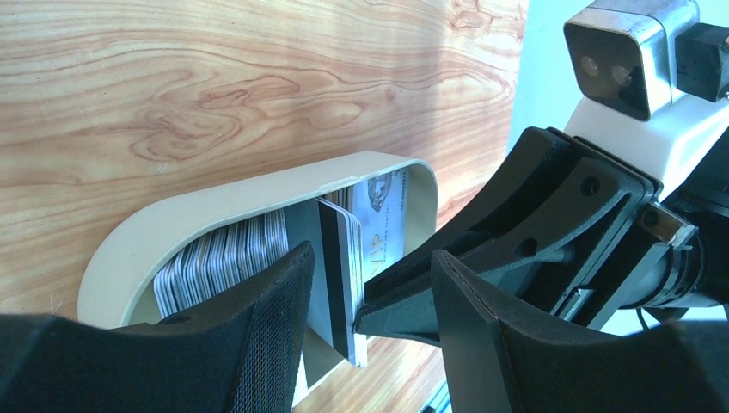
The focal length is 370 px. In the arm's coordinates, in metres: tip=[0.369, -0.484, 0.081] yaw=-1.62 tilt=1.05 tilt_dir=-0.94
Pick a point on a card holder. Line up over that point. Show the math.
Card holder: pixel (135, 253)
Going straight down, the gripper lands at: (352, 250)
Offset right in the picture ≈ -0.071 m
Offset up in the picture ≈ 0.016 m
Picture right, in the arm's axes = (cos(yaw), sin(yaw)) = (cos(-1.62), sin(-1.62)) = (-0.049, -0.999)
Picture up, in the arm's axes = (-sin(yaw), cos(yaw)) = (0.999, -0.049)
Move = offset right * picture right + offset up * picture up = -0.071 * (-0.049, -0.999) + 0.016 * (0.999, -0.049) = (0.019, 0.070) m
Goal = tip + move = (0.369, -0.484) + (0.019, 0.070) = (0.388, -0.414) m
Distance to move = sqrt(0.019^2 + 0.070^2) = 0.073 m
Lined up before the move (within 0.02 m)? 0.073 >= 0.02, so no
